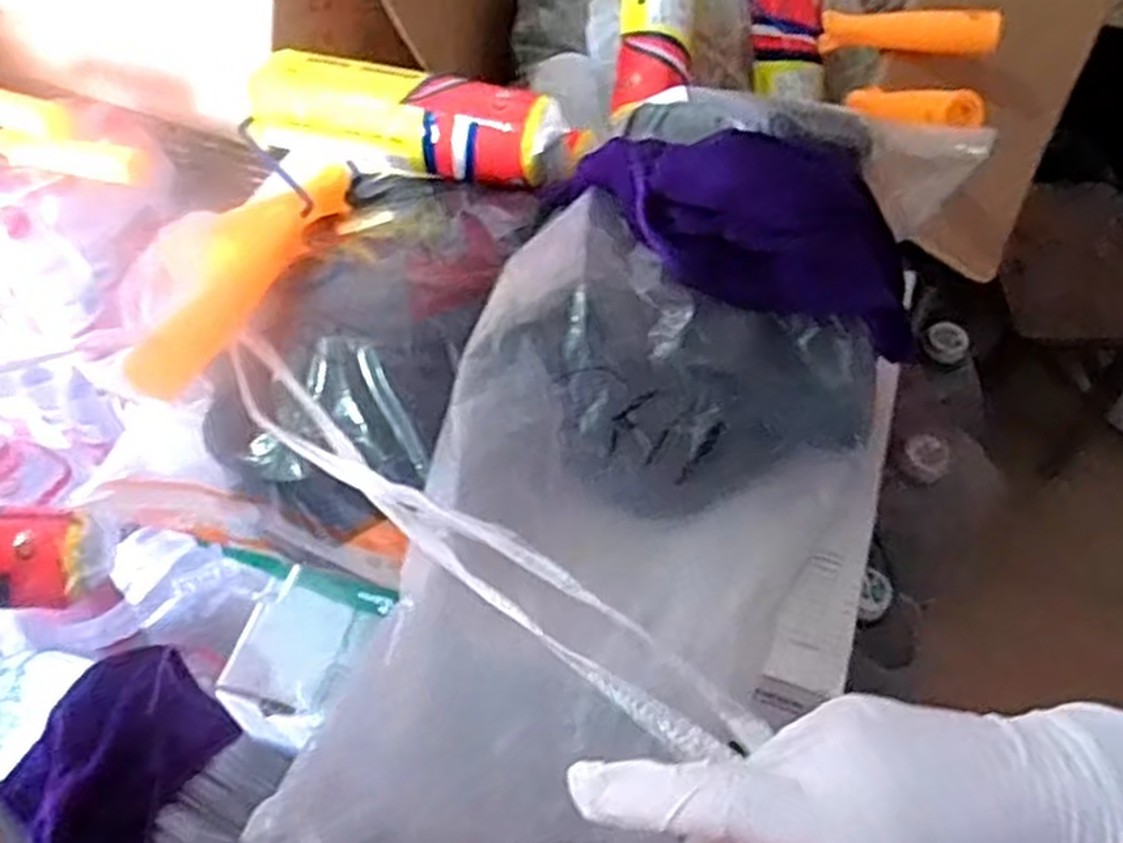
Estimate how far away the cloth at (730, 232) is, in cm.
58.2
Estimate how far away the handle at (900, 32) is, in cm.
82.6
